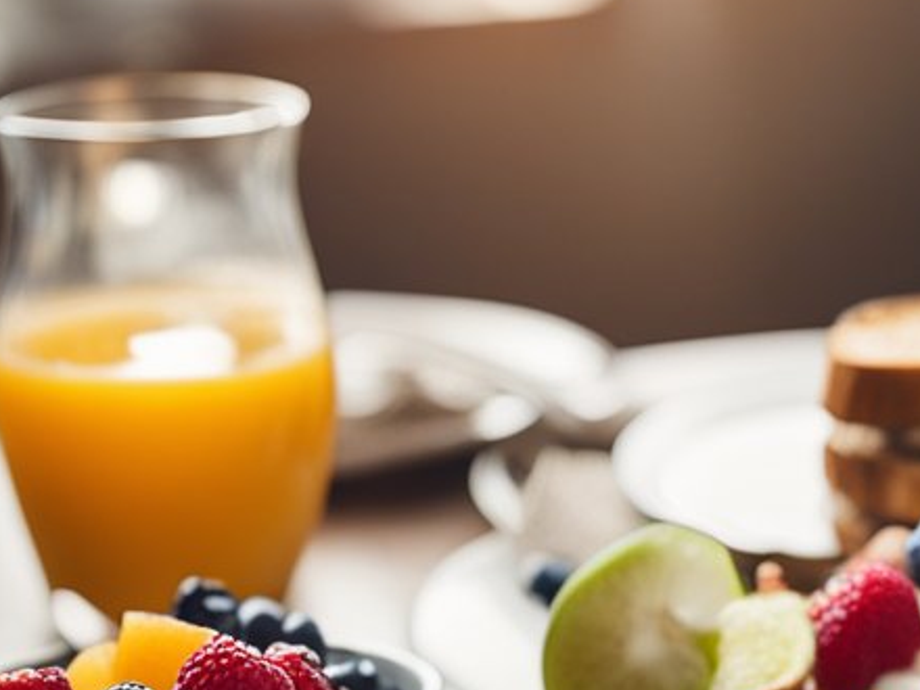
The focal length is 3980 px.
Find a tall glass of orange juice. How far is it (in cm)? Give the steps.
Position in the image: (155, 333)
Edge pixels: (141, 80), (166, 603)
Size in pixels = sqrt((166 - 141)**2 + (603 - 80)**2) = 524 px
Real size ~ 12.7 cm
Depth = focal length * real size / size in pixels = 3980 * 12.7 / 524 = 96.5 cm
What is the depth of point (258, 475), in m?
0.964
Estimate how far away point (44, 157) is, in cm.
94.8
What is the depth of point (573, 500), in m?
1.007
